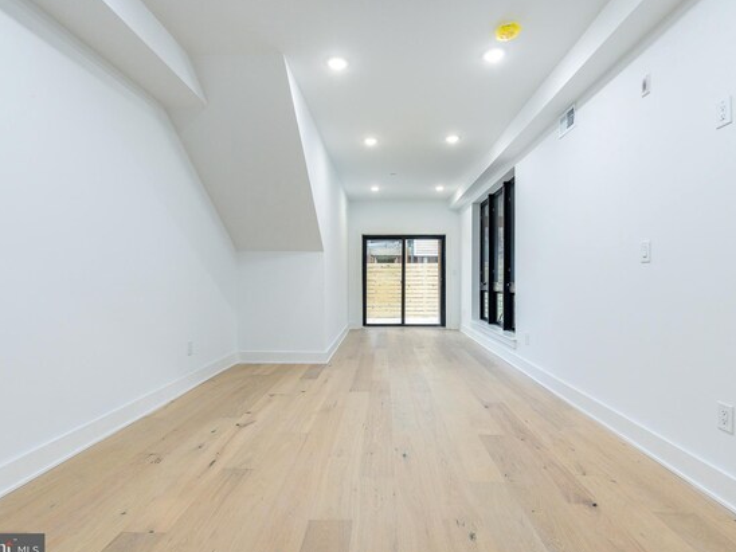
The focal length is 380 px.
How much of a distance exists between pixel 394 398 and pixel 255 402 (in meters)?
1.06

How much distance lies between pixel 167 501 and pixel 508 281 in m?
4.00

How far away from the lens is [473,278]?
625cm

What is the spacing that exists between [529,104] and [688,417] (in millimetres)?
2610

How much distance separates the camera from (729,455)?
59.1 inches

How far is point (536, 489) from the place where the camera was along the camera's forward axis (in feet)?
5.35

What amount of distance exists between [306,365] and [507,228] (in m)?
2.92

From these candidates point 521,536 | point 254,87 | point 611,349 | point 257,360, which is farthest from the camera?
point 257,360

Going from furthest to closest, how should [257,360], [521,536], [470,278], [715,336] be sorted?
[470,278]
[257,360]
[715,336]
[521,536]

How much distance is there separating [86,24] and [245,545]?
102 inches

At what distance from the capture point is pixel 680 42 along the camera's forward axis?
1778mm

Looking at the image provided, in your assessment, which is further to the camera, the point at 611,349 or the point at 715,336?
the point at 611,349

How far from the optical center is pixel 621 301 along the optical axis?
222 cm

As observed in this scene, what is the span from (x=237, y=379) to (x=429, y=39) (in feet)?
10.5

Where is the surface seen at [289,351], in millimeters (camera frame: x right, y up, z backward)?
(-877, -850, -4282)

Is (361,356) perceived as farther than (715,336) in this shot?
Yes

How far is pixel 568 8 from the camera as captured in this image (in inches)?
83.4

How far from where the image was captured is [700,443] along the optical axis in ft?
5.40

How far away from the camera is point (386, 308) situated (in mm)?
7333

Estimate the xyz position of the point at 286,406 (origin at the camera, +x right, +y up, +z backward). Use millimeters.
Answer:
(-594, -962, -2800)

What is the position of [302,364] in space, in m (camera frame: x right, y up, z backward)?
(-0.72, -0.99, -4.21)

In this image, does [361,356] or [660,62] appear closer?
[660,62]

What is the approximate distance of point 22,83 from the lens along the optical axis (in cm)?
183
